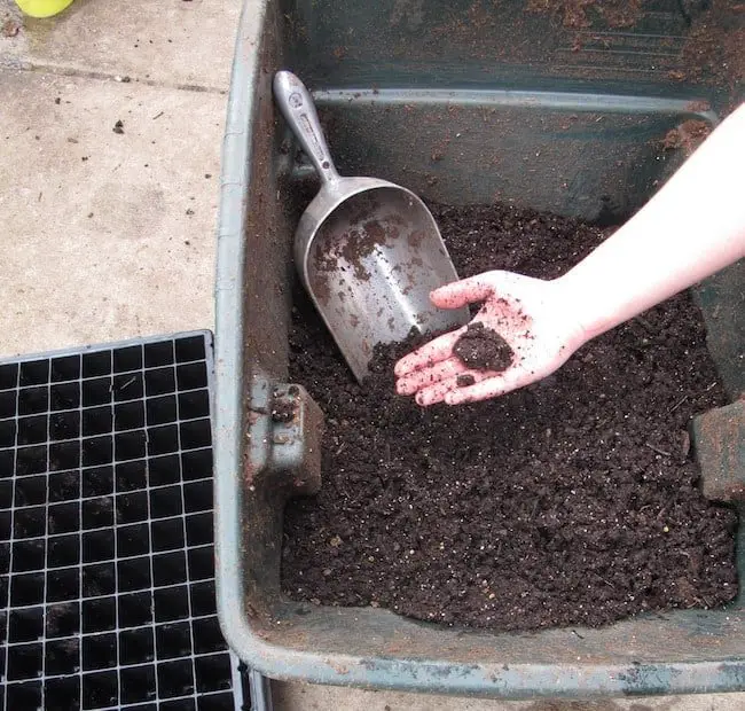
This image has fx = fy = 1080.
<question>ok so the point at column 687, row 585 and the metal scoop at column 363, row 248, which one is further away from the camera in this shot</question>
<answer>the metal scoop at column 363, row 248</answer>
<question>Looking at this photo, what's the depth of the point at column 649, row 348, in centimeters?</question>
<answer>99 cm</answer>
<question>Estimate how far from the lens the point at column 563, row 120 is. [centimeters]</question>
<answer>98 cm</answer>
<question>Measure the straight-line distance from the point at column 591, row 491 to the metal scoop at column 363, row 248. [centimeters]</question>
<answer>30 cm</answer>
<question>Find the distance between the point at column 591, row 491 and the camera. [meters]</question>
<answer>0.91 m</answer>
